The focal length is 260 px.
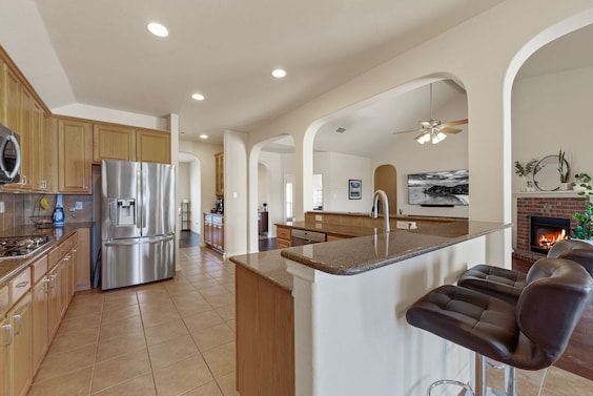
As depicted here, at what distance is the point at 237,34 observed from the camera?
84.5 inches

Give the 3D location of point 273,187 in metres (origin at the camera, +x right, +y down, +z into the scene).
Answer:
(-0.71, -0.31, 7.87)

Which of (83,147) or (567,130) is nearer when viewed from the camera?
(83,147)

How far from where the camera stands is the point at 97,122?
347 cm

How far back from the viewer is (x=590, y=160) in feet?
13.3

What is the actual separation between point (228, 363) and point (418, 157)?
22.9ft

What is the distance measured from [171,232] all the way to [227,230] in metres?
1.48

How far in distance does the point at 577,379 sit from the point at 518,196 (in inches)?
158

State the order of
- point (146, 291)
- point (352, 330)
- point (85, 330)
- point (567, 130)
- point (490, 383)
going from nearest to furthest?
point (352, 330) → point (490, 383) → point (85, 330) → point (146, 291) → point (567, 130)

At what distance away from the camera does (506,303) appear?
1.22 meters

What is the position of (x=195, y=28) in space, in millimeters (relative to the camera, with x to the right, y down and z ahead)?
(-820, -1358, 2058)

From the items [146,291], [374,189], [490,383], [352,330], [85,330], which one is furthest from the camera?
[374,189]

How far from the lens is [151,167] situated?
350 cm

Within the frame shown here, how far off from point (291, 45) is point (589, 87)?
4.76 meters

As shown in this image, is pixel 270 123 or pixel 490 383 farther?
pixel 270 123

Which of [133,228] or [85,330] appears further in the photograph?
[133,228]

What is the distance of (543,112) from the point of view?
4561mm

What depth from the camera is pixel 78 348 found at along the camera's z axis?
6.60 feet

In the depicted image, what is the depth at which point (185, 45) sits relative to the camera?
2.29 meters

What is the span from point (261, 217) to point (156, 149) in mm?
4294

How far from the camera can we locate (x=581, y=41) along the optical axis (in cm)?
335

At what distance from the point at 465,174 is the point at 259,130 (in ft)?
16.3

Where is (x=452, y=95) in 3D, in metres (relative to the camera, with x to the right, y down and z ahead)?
(3.60, -2.39, 6.17)
